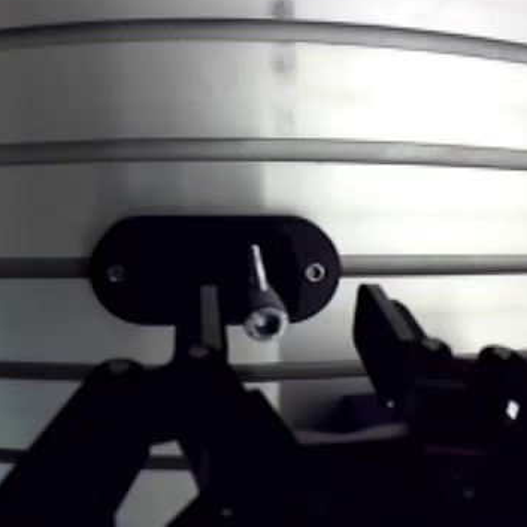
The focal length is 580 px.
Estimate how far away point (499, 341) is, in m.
0.253
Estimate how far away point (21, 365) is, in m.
0.261
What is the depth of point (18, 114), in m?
0.229
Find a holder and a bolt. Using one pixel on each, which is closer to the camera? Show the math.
Holder: at (157, 272), depth ~ 23.4 cm
Bolt: at (259, 297), depth ~ 19.8 cm
Compare the depths: 19.8 < 23.4
Closer to the camera: bolt
